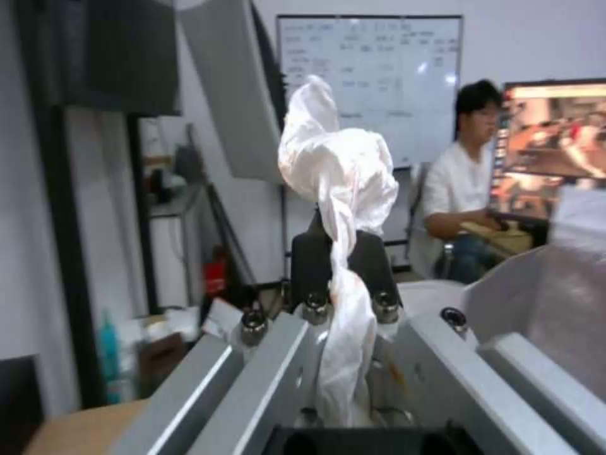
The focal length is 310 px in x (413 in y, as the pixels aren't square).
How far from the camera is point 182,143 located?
2.560 metres

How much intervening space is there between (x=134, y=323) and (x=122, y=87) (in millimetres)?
630

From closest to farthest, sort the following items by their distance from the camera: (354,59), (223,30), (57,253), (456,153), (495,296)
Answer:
(495,296) → (57,253) → (223,30) → (456,153) → (354,59)

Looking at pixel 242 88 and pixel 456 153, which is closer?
pixel 242 88

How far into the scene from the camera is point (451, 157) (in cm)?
189.3

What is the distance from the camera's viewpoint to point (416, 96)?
2821 mm

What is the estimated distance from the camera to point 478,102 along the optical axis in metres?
1.793

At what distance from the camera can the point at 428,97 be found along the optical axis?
285.0cm

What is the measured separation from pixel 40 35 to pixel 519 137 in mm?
1383

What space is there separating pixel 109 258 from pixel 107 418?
57.6cm

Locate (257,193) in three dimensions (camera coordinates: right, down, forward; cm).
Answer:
(-41.4, -20.2, 276.0)

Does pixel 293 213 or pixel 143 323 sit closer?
pixel 143 323

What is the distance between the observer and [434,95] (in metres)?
2.859

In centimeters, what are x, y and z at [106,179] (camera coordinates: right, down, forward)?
(-65.5, -11.0, 101.3)

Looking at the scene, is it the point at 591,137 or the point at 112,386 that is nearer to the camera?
the point at 112,386

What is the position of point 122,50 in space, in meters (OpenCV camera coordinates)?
(-0.423, -0.300, 0.711)

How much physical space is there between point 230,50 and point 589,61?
355.0 centimetres

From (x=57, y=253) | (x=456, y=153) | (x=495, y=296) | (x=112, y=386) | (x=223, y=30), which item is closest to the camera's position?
(x=495, y=296)

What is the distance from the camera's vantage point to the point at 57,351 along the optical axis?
729 mm

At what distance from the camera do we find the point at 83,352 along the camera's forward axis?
2.233ft

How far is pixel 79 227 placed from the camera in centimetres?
64.0

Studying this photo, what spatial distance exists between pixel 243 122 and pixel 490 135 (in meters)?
1.402

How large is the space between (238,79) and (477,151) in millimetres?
1450
